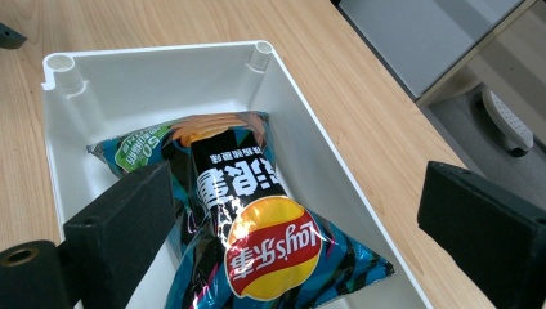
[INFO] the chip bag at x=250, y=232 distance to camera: 14.3 cm.
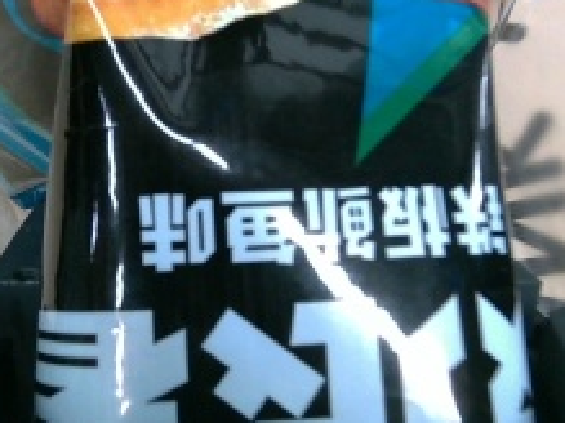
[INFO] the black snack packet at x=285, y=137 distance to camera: 6.3 cm.
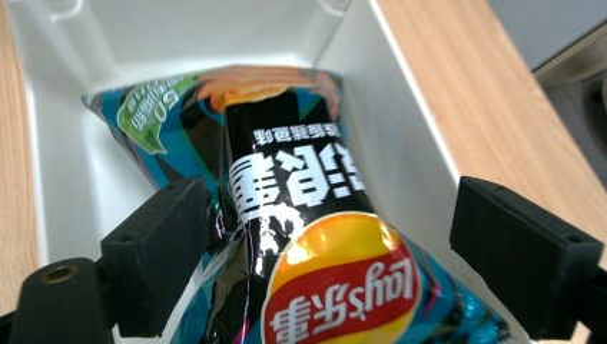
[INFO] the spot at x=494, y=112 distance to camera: 31.7 cm.
